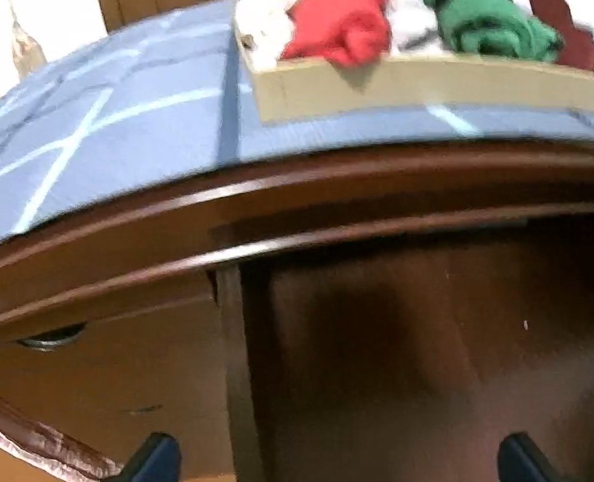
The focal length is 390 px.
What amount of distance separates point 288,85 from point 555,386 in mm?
247

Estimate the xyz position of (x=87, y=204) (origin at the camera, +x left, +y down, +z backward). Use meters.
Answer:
(0.083, -0.019, -0.136)

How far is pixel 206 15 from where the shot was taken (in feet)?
1.31

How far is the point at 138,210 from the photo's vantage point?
0.14 metres

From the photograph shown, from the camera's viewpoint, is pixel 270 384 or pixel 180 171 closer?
pixel 180 171

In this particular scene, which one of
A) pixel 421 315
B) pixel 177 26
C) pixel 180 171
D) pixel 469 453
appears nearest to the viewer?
pixel 180 171

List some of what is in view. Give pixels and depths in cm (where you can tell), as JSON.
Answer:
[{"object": "dark wooden drawer", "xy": [475, 339], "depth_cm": 23.8}, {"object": "blue checked cloth", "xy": [66, 138]}, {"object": "cardboard tray", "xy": [450, 87], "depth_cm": 17.0}]

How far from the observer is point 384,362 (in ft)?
0.76

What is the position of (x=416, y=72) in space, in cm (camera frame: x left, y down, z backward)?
(-5.3, -8.3, -16.4)

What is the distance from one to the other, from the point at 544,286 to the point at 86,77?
429 mm

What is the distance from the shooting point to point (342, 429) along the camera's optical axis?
0.660 ft

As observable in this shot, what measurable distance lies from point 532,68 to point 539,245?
7.65 inches

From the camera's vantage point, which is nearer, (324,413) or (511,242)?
(324,413)

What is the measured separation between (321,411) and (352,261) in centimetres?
12.5

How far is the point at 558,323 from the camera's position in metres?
0.24

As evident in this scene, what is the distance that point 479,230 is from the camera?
1.043 ft

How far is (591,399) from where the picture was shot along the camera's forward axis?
0.19 metres

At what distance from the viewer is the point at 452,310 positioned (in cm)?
25.7
